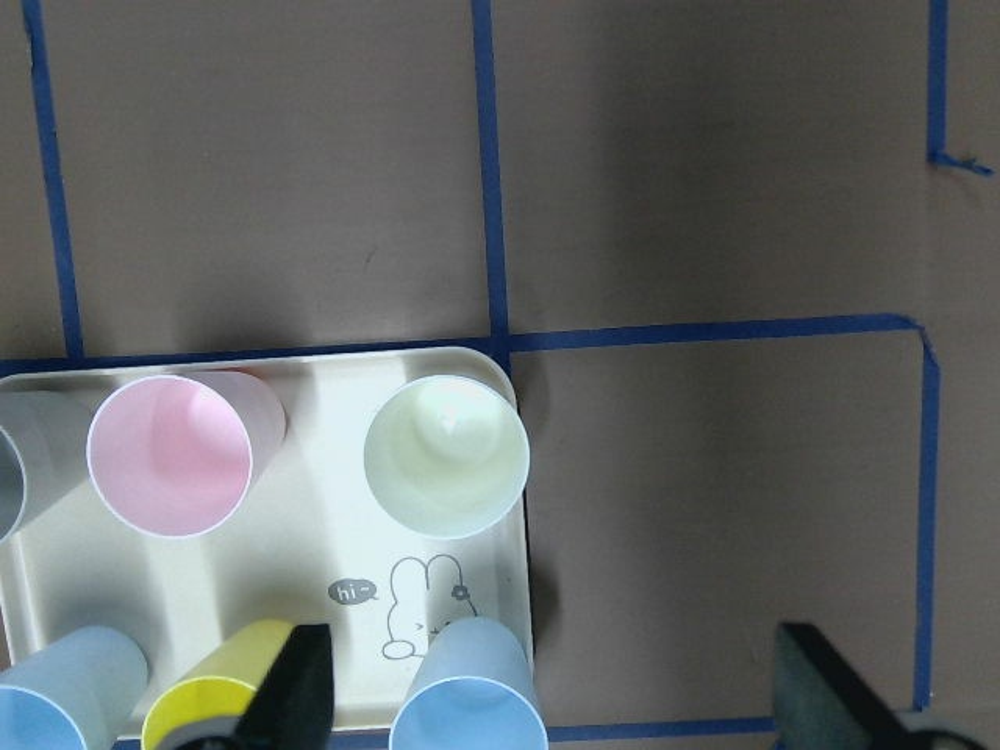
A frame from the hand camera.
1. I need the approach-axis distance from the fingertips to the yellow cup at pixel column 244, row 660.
19.6 cm from the fingertips.
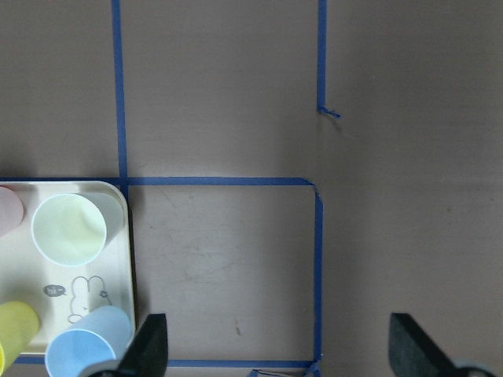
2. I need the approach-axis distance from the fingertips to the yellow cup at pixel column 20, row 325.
25.5 cm from the fingertips.
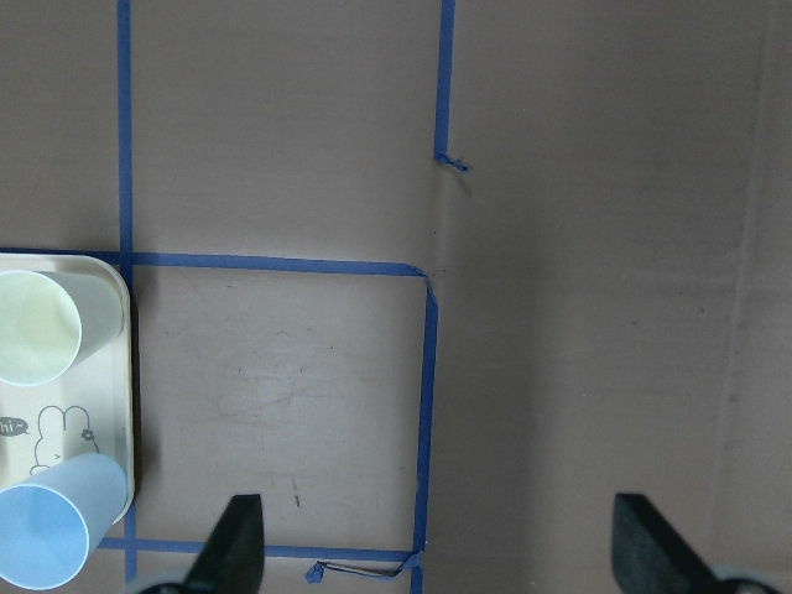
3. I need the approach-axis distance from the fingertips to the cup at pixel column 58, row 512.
27.7 cm from the fingertips.
